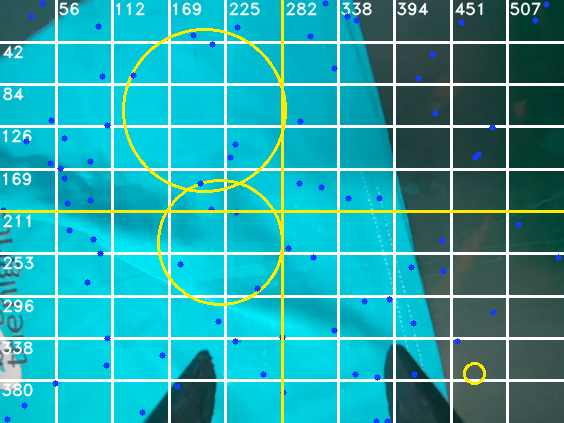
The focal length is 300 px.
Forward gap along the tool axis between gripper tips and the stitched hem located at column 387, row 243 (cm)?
9.0 cm
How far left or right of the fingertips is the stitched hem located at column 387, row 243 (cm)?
right: 6.0 cm
